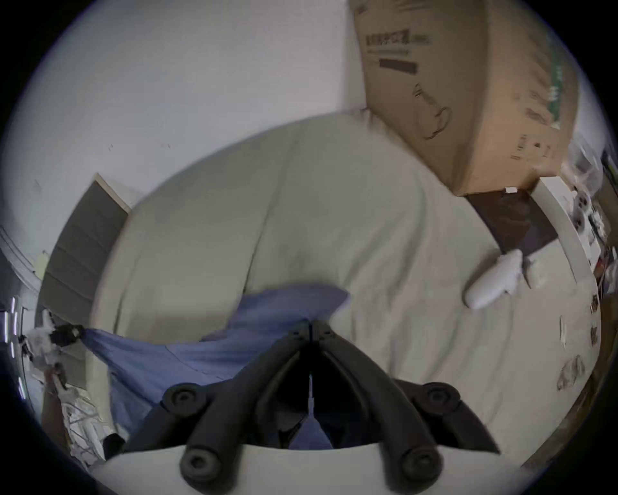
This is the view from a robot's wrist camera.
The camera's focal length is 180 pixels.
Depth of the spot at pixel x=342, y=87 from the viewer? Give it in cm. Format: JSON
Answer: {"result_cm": 54.3}
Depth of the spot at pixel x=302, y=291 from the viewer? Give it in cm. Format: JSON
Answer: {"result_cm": 23.8}
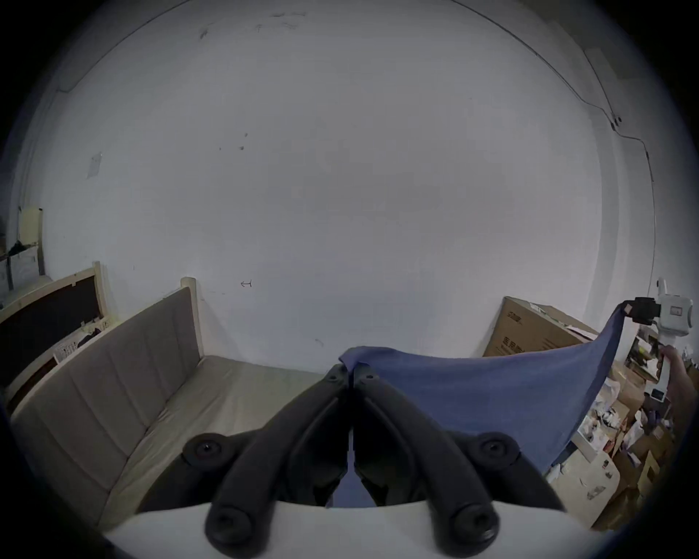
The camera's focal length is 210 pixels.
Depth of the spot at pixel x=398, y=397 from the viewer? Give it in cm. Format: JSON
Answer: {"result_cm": 7.4}
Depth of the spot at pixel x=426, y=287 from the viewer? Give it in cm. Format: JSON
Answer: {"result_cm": 85.1}
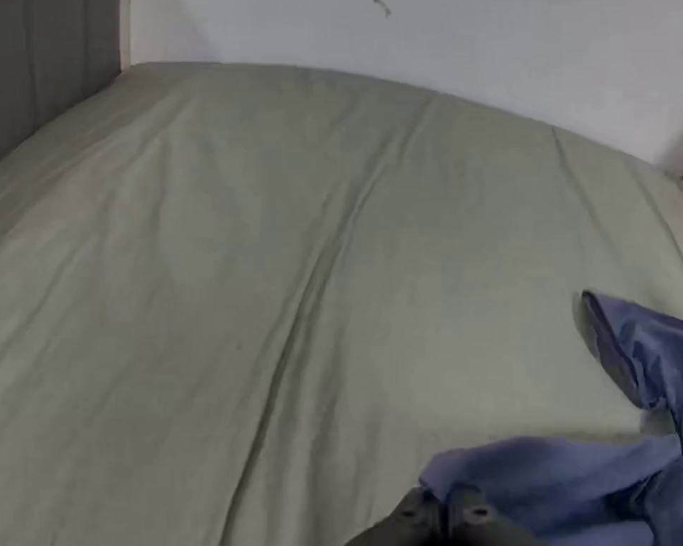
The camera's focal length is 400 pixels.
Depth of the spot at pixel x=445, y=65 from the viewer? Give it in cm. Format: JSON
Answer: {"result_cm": 83.0}
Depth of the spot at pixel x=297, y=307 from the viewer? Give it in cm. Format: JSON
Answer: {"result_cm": 33.5}
